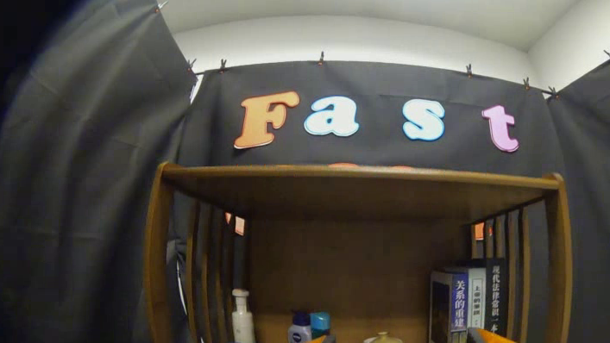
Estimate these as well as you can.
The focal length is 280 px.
[INFO] the spot at (468, 59) depth: 6.3 feet
[INFO] distance from camera to the spot at (281, 83): 5.0 feet
[INFO] depth at the spot at (251, 326): 1.8 feet
[INFO] viewer distance to the spot at (358, 301): 2.0 feet
[INFO] the spot at (293, 141)/the spot at (277, 30) farther from lens: the spot at (277, 30)
